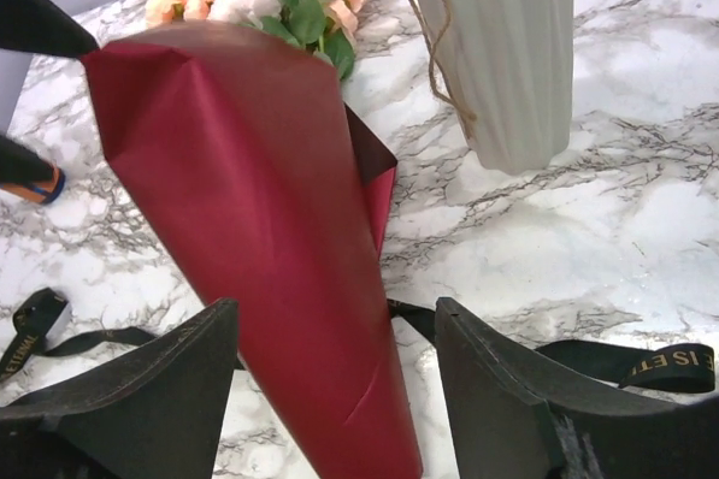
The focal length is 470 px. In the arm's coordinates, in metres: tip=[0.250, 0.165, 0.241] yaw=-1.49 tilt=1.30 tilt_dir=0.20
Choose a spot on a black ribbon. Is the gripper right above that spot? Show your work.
Black ribbon: at (681, 368)
Spot straight below the gripper: (472, 386)
Gap right in the image ≈ 0.125 m
Gap up in the image ≈ -0.001 m
Image right, in the arm's axes = (cos(yaw), sin(yaw)) = (cos(-1.49), sin(-1.49)) = (0.081, -0.997)
Image up, in the arm's axes = (-sin(yaw), cos(yaw)) = (0.997, 0.081)
Move = gap right * image right + gap up * image up = 0.125 * (0.081, -0.997) + (-0.001) * (0.997, 0.081) = (0.009, -0.125) m
New position = tip + move = (0.250, 0.165) + (0.009, -0.125) = (0.259, 0.040) m
Length of the move = sqrt(0.009^2 + (-0.125)^2) = 0.125 m
Lined up (within 0.02 m)? 0.125 >= 0.02, so no
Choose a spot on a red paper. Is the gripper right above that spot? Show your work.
Red paper: at (225, 136)
Spot straight below the gripper: (472, 386)
Gap right in the image ≈ -0.095 m
Gap up in the image ≈ 0.128 m
Image right, in the arm's axes = (cos(yaw), sin(yaw)) = (cos(-1.49), sin(-1.49)) = (0.081, -0.997)
Image up, in the arm's axes = (-sin(yaw), cos(yaw)) = (0.997, 0.081)
Move = gap right * image right + gap up * image up = -0.095 * (0.081, -0.997) + 0.128 * (0.997, 0.081) = (0.120, 0.105) m
New position = tip + move = (0.250, 0.165) + (0.120, 0.105) = (0.370, 0.270) m
Length of the move = sqrt(0.120^2 + 0.105^2) = 0.159 m
Lined up (within 0.02 m)? 0.159 >= 0.02, so no
